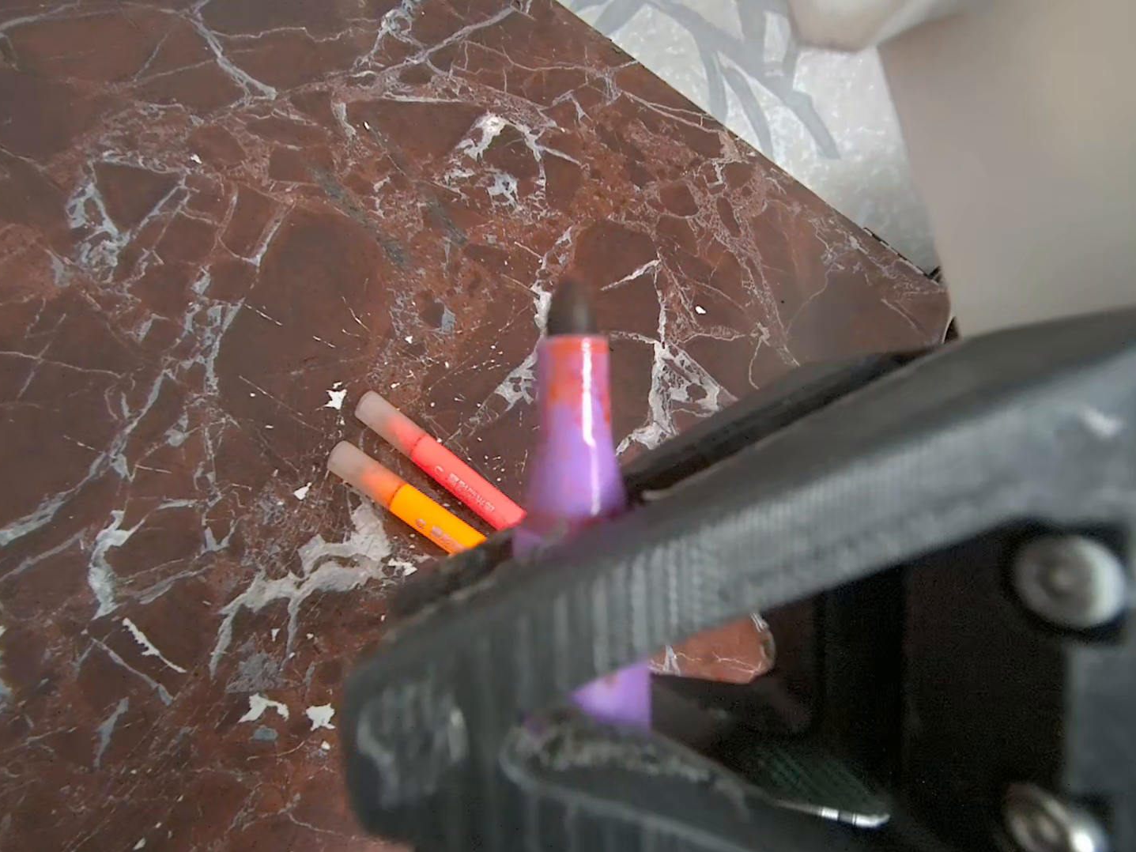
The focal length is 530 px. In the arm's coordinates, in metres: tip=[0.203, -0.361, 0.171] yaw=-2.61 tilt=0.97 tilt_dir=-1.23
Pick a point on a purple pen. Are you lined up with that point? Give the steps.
Purple pen: at (573, 491)
Spot straight below the gripper: (489, 772)
Error right in the image: about -0.015 m (measured in the arm's xy plane; from this camera angle, the point appears right of the landing spot)
Error up in the image: about 0.031 m
Image right, in the arm's axes = (cos(yaw), sin(yaw)) = (cos(-2.61), sin(-2.61)) = (-0.862, -0.507)
Image up, in the arm's axes = (-sin(yaw), cos(yaw)) = (0.507, -0.862)
Move = error right * image right + error up * image up = -0.015 * (-0.862, -0.507) + 0.031 * (0.507, -0.862) = (0.029, -0.019) m
Goal = tip + move = (0.203, -0.361) + (0.029, -0.019) = (0.232, -0.380) m
Distance to move = sqrt(0.029^2 + (-0.019)^2) = 0.035 m
Lined up (within 0.02 m)? 0.035 >= 0.02, so no
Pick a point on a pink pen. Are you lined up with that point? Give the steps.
Pink pen: at (378, 412)
Spot straight below the gripper: (489, 772)
Error right in the image: about -0.070 m
Error up in the image: about 0.150 m
Image right, in the arm's axes = (cos(yaw), sin(yaw)) = (cos(-2.61), sin(-2.61)) = (-0.862, -0.507)
Image up, in the arm's axes = (-sin(yaw), cos(yaw)) = (0.507, -0.862)
Move = error right * image right + error up * image up = -0.070 * (-0.862, -0.507) + 0.150 * (0.507, -0.862) = (0.136, -0.094) m
Goal = tip + move = (0.203, -0.361) + (0.136, -0.094) = (0.339, -0.455) m
Distance to move = sqrt(0.136^2 + (-0.094)^2) = 0.165 m
Lined up (within 0.02 m)? 0.165 >= 0.02, so no
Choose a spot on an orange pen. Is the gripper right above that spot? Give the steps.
Orange pen: at (356, 469)
Spot straight below the gripper: (489, 772)
Error right in the image: about -0.075 m
Error up in the image: about 0.121 m
Image right, in the arm's axes = (cos(yaw), sin(yaw)) = (cos(-2.61), sin(-2.61)) = (-0.862, -0.507)
Image up, in the arm's axes = (-sin(yaw), cos(yaw)) = (0.507, -0.862)
Move = error right * image right + error up * image up = -0.075 * (-0.862, -0.507) + 0.121 * (0.507, -0.862) = (0.126, -0.066) m
Goal = tip + move = (0.203, -0.361) + (0.126, -0.066) = (0.329, -0.427) m
Distance to move = sqrt(0.126^2 + (-0.066)^2) = 0.142 m
Lined up (within 0.02 m)? 0.142 >= 0.02, so no
